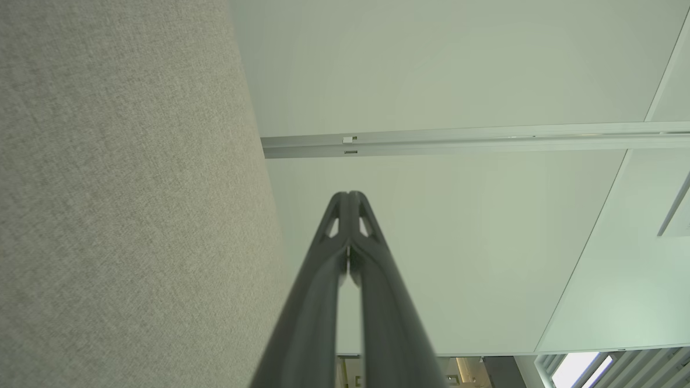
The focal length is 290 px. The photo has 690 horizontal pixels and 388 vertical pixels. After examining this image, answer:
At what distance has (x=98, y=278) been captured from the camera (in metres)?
0.147

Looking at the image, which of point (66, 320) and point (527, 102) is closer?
point (66, 320)

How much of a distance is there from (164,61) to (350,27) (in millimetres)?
465

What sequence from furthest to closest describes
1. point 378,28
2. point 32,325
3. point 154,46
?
point 378,28 > point 154,46 > point 32,325

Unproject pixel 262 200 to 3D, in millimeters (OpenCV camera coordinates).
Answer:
(-113, 9, 397)

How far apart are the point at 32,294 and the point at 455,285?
985mm

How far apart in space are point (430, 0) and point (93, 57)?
592mm

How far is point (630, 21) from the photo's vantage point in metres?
0.562

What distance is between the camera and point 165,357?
195mm

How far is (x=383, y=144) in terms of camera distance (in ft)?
2.329

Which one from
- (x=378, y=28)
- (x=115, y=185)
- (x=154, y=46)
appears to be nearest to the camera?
(x=115, y=185)

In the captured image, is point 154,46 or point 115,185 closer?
point 115,185

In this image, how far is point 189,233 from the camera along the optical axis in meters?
0.224

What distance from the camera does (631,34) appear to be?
1.878 feet

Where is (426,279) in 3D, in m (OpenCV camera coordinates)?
(0.262, 0.272, 0.920)

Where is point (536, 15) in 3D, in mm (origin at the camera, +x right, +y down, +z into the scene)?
(389, -362, 559)

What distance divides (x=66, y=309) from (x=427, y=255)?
84.6cm

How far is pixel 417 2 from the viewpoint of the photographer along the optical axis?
1.793 ft

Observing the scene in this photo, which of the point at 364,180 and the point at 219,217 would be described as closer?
the point at 219,217

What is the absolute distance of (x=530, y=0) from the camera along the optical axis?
21.51 inches

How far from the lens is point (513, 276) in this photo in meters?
0.903

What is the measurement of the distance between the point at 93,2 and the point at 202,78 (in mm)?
110

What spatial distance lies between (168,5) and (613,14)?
2.647 ft
